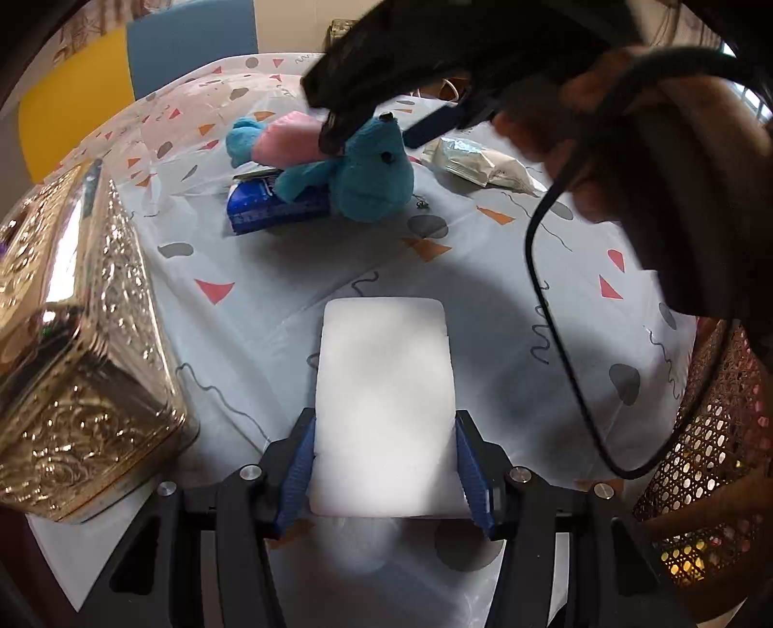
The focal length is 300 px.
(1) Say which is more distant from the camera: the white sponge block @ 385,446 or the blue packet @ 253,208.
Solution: blue packet
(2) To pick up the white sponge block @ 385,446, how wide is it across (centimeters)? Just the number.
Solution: 5.7
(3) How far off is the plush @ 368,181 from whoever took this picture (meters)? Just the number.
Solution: 0.172
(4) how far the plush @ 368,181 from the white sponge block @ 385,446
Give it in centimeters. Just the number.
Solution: 15.5
